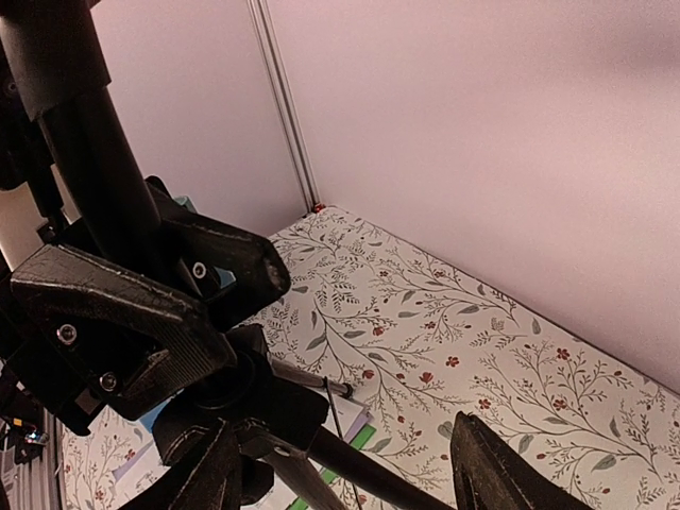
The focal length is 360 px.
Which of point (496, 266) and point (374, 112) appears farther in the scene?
point (374, 112)

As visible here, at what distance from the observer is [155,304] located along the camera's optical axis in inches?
2.61

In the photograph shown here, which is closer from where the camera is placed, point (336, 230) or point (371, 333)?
point (371, 333)

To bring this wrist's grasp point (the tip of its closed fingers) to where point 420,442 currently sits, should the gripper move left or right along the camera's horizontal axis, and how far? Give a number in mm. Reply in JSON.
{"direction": "right", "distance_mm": 84}

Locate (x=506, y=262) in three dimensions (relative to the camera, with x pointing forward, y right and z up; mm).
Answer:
(479, 234, -14)

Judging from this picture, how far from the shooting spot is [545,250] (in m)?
0.41

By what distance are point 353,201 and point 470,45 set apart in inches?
17.58

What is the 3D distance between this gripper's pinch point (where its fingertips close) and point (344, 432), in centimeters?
32.4

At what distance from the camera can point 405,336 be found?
0.48 m

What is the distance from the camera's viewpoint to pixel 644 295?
0.31m

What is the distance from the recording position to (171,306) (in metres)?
0.07

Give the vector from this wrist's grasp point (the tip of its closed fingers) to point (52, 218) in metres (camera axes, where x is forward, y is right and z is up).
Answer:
(0.013, -0.111, 0.065)

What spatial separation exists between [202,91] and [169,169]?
17.6 cm

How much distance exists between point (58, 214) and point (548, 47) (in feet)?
1.33

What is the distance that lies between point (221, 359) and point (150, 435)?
1.578ft

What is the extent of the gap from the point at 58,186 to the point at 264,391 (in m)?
0.11

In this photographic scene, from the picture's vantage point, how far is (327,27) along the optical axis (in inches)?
21.01

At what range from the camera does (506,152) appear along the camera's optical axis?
0.40 metres

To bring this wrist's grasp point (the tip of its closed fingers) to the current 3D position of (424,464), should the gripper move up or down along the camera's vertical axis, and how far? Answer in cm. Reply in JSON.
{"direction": "down", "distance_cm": 16.9}

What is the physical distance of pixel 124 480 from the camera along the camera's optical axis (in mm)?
350

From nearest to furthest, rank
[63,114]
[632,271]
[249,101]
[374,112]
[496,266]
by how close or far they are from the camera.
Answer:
[63,114] → [632,271] → [496,266] → [374,112] → [249,101]

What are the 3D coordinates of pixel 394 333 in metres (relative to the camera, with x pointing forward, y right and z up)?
(0.490, 0.073, -0.111)

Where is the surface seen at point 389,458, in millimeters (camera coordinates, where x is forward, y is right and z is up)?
(343, 51, -220)

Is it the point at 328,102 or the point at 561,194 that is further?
the point at 328,102

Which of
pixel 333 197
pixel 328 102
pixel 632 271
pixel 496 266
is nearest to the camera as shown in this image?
pixel 632 271

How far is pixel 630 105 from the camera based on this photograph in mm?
240

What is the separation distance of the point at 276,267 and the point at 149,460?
1.519 feet
